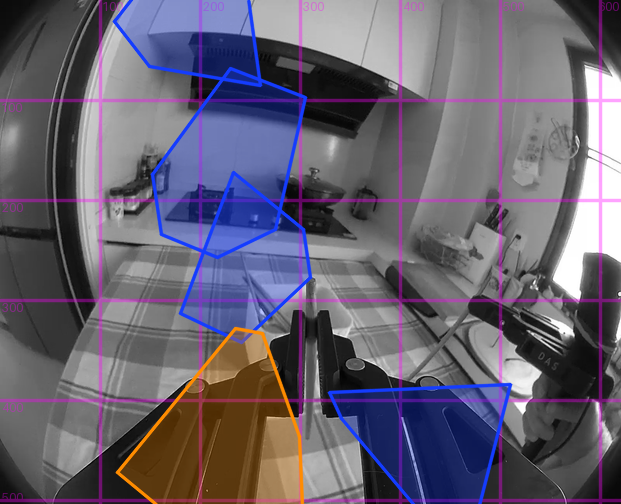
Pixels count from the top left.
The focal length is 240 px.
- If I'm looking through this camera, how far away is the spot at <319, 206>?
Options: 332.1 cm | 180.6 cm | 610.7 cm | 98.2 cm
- 98.2 cm
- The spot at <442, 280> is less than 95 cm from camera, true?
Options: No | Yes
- Yes
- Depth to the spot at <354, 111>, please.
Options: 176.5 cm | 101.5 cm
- 101.5 cm
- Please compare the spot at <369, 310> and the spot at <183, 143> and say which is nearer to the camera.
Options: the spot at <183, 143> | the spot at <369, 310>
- the spot at <369, 310>
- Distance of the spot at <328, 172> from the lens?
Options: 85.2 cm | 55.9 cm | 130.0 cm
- 130.0 cm
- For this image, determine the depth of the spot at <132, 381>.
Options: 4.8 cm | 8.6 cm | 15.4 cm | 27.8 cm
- 27.8 cm
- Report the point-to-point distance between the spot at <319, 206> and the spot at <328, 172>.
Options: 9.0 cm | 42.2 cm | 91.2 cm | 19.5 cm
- 42.2 cm
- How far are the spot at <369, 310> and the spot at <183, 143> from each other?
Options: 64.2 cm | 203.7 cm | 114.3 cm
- 114.3 cm
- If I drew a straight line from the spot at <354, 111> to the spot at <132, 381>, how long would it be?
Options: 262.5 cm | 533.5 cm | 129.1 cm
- 129.1 cm
